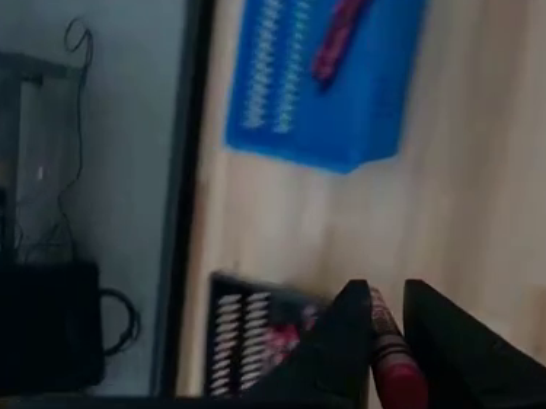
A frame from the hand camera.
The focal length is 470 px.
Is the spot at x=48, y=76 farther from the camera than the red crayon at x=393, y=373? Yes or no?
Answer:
Yes
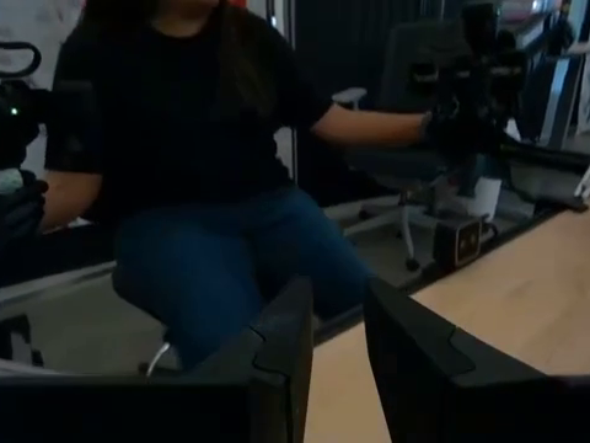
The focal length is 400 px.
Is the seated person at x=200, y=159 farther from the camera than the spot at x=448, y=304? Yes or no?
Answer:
Yes
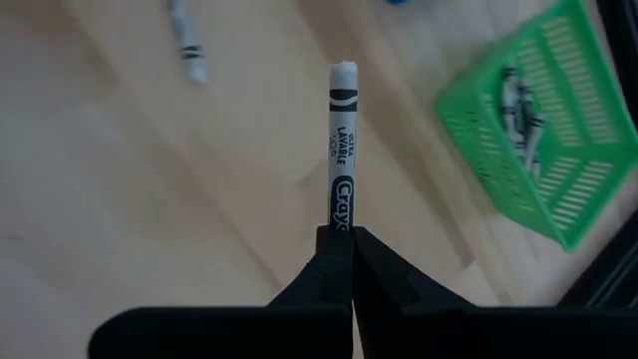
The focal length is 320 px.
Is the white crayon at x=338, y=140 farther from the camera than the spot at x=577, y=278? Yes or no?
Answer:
No
